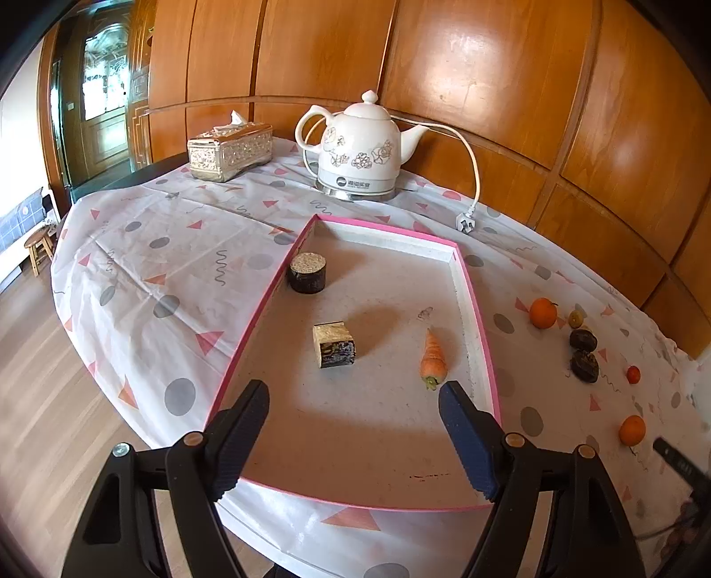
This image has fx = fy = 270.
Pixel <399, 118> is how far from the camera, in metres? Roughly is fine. 0.46 m
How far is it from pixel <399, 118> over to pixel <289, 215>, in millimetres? 332 mm
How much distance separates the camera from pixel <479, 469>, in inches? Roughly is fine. 3 in
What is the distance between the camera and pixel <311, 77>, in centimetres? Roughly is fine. 46 cm
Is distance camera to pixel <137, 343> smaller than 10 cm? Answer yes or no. No
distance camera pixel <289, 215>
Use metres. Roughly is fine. 0.38 m
